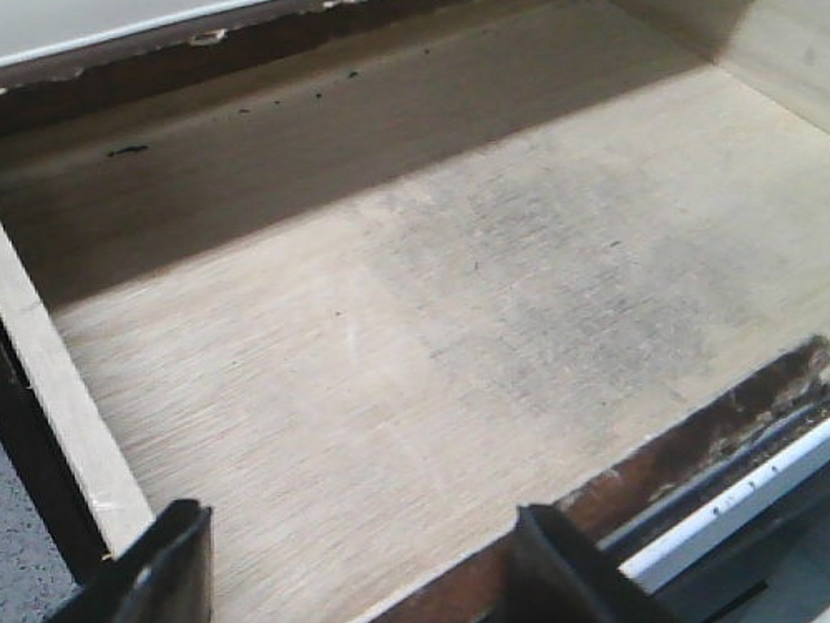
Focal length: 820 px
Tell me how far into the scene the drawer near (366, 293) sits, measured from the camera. roughly 10.6in
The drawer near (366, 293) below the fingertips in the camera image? no
